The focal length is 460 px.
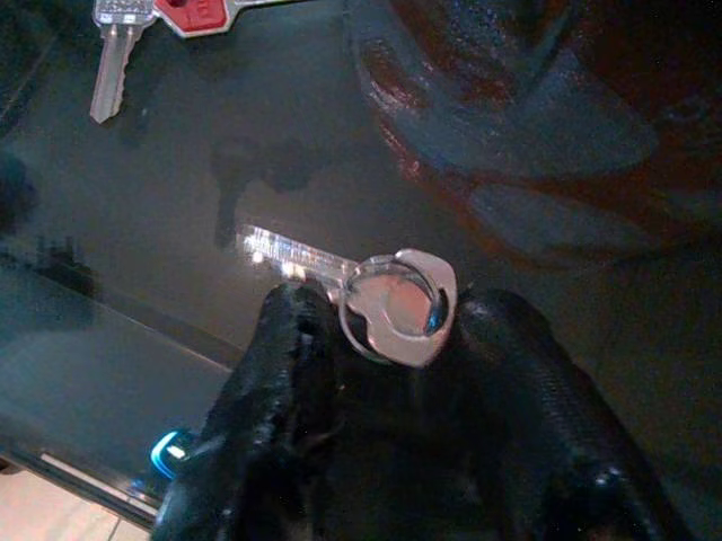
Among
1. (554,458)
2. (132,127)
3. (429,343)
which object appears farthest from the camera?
(132,127)

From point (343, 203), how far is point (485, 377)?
57 millimetres

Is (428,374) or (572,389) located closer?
(572,389)

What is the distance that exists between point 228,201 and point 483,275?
68mm

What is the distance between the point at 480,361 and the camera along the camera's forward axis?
0.269 ft

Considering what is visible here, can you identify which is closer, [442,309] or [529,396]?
[529,396]

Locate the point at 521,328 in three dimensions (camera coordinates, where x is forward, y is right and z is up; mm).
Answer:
(80, 29, -11)

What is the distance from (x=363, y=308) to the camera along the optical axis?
0.094m

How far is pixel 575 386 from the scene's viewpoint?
66 millimetres

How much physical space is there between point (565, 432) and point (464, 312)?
3.4 cm

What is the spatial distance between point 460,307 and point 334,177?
48mm

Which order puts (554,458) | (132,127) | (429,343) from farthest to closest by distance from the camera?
(132,127) → (429,343) → (554,458)

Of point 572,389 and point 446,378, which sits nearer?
point 572,389

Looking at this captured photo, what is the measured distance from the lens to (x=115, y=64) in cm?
12.3

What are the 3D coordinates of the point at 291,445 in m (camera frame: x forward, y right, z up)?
(0.062, -0.009, -0.025)

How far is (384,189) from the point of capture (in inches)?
4.57

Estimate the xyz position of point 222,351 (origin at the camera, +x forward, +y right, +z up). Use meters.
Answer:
(0.108, -0.032, -0.021)

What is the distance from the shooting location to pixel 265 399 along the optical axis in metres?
0.062

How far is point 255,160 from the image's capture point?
0.400ft

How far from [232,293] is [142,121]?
58 mm

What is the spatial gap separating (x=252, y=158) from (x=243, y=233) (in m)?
0.021

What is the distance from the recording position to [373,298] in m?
0.095

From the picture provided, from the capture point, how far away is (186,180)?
12.2cm
